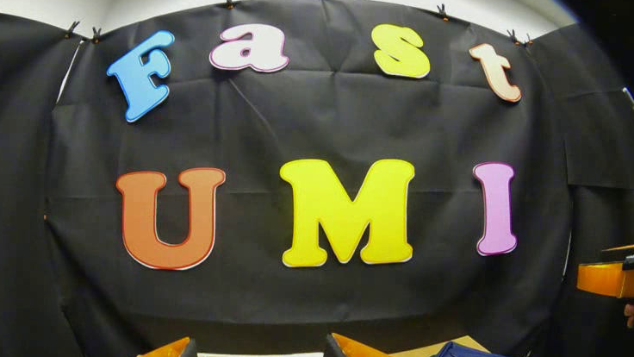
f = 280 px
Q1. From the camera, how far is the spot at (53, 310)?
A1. Approx. 42 centimeters.

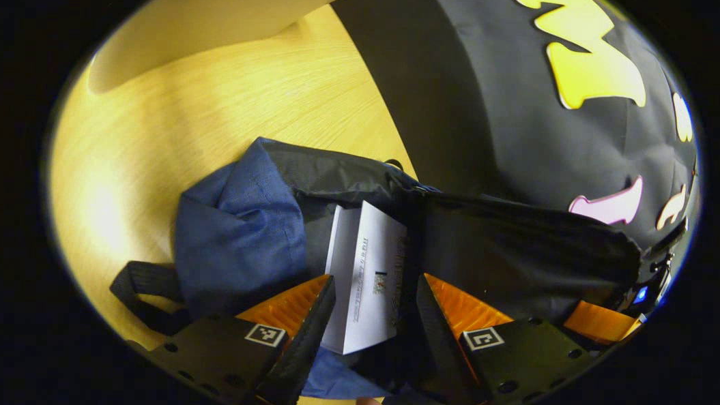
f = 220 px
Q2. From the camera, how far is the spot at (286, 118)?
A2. Approx. 20 centimeters.

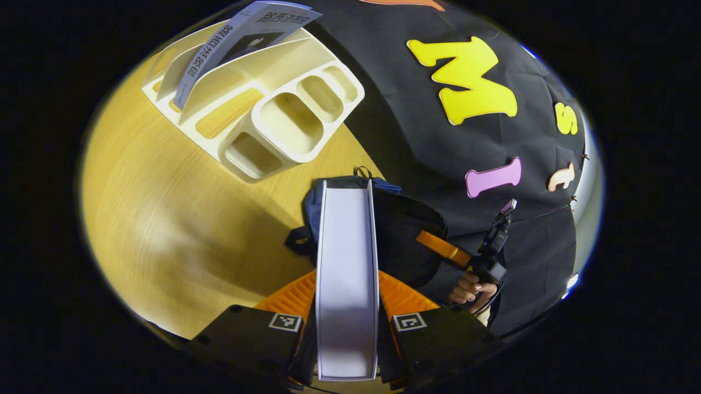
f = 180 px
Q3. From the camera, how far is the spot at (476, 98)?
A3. Approx. 32 centimeters.

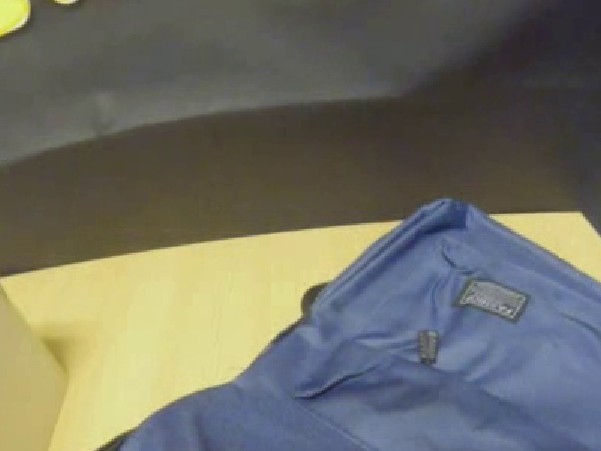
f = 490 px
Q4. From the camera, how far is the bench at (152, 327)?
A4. Approx. 44 centimeters.

